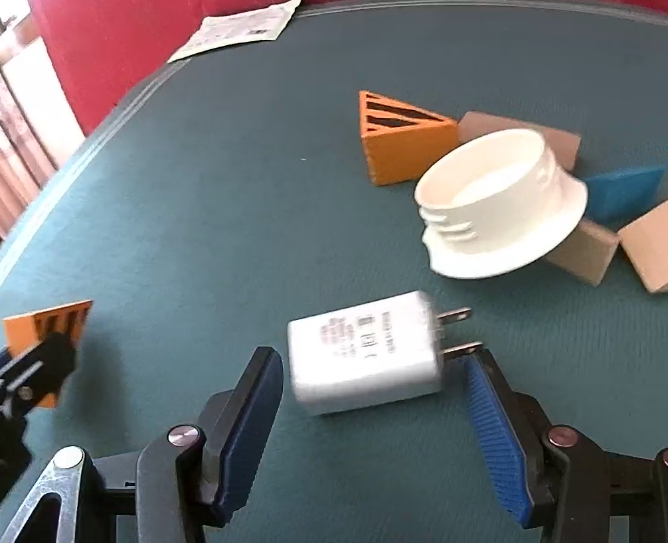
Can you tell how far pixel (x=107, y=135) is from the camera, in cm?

32.2 centimeters

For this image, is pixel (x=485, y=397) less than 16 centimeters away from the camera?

Yes

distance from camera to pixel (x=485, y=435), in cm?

9.2 centimeters

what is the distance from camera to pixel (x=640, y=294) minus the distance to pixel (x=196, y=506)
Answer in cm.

5.8 centimeters

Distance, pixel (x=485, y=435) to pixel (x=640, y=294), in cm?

8.9 centimeters

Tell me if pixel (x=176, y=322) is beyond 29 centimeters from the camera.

No

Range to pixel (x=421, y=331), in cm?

11.8 centimeters

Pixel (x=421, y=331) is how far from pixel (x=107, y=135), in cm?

34.0 centimeters

